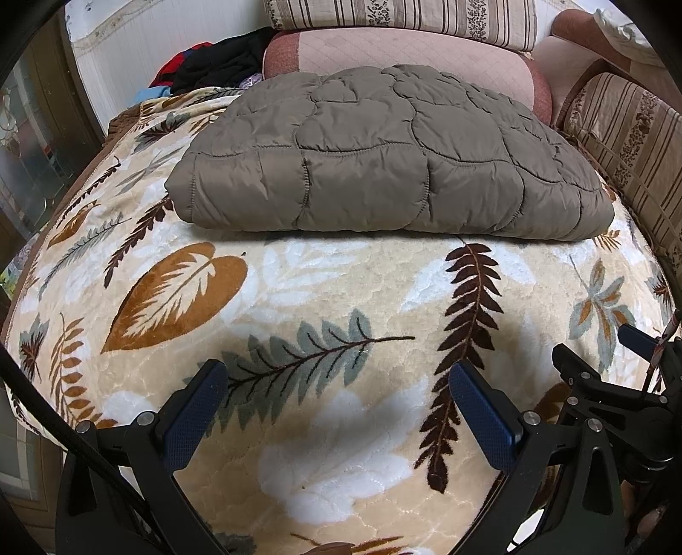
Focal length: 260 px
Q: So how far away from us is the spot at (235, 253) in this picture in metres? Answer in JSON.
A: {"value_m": 0.250}
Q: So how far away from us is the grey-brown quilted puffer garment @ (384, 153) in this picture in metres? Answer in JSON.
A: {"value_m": 0.182}
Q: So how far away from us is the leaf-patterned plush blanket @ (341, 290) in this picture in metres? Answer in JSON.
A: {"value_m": 0.221}
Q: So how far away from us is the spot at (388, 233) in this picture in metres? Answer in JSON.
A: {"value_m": 0.257}
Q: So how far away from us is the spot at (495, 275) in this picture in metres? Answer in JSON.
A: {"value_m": 0.228}
